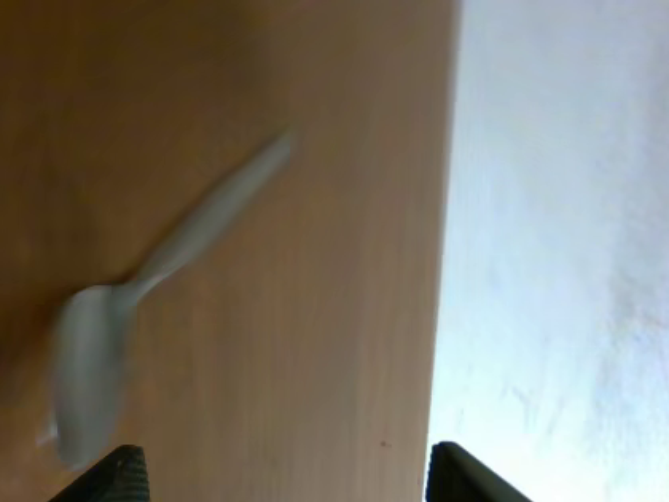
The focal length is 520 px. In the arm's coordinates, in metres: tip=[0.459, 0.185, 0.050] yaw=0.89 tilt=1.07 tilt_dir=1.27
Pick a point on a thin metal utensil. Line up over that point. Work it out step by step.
Thin metal utensil: at (96, 316)
Where the gripper would land: (81, 410)
Error right in the image ≈ 0.005 m
Error up in the image ≈ 0.022 m
Image right, in the arm's axes = (cos(yaw), sin(yaw)) = (cos(0.89), sin(0.89)) = (0.629, 0.777)
Image up, in the arm's axes = (-sin(yaw), cos(yaw)) = (-0.777, 0.629)
Move = error right × image right + error up × image up = 0.005 × (0.629, 0.777) + 0.022 × (-0.777, 0.629) = (-0.014, 0.018) m
Goal = tip + move = (0.459, 0.185) + (-0.014, 0.018) = (0.445, 0.203) m
Distance to move = √((-0.014)² + 0.018²) = 0.023 m
Already lined up (within 0.02 m)? 0.023 ≥ 0.02, so no
